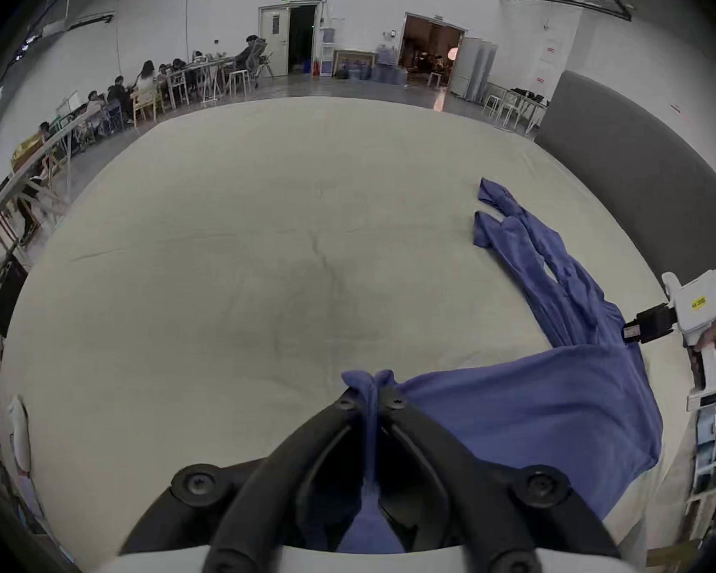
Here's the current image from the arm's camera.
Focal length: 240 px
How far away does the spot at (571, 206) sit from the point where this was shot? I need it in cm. 50.5 cm.
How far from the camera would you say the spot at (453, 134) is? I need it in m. 0.663 m.
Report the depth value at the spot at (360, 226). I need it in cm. 32.9 cm.
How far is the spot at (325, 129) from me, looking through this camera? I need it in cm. 55.2 cm.
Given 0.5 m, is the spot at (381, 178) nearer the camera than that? Yes.
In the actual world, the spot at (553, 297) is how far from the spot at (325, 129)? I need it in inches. 25.6 in.
